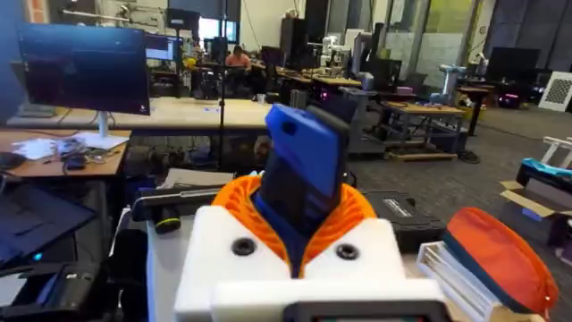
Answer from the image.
Query: How far back from the lens is the surface at (x=516, y=84)? A rough figure will do.
Result: 568 cm
Query: How far from the camera would you say the surface at (x=454, y=138) is? A rough figure will do.
Result: 417 cm
Query: How far does the camera sit from the surface at (x=517, y=106)? A rough figure will do.
Result: 574 cm
Query: I want to know how far the surface at (x=556, y=256) is from the camera. A rough figure will do.
Result: 228 cm
Query: Give me the range from the camera to the surface at (x=37, y=39). A rough figure will do.
Result: 130 cm
Query: How far off is the surface at (x=197, y=131) from whoever took this picture? A rough figure will do.
Result: 190 cm
Query: Need depth of the surface at (x=543, y=258) from the camera. A rough figure will do.
Result: 224 cm
Query: Find the real distance, not the image one, between the surface at (x=197, y=131) and the surface at (x=556, y=256). A rough figure will do.
Result: 258 cm
